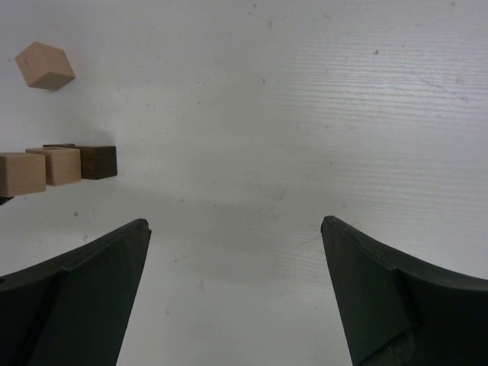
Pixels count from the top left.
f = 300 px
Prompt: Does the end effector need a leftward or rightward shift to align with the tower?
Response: left

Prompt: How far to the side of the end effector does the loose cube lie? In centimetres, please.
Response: 17.2 cm left

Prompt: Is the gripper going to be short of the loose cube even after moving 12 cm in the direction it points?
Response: yes

